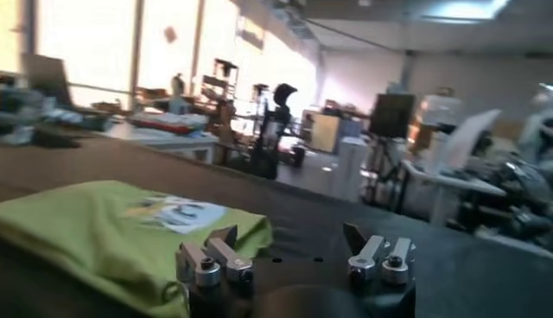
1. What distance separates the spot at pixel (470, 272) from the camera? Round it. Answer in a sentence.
It's about 0.4 m away.
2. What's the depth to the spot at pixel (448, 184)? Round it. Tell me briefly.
Depth: 1.3 m.
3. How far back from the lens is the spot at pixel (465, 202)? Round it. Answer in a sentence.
The camera is 3.3 m from the spot at pixel (465, 202).
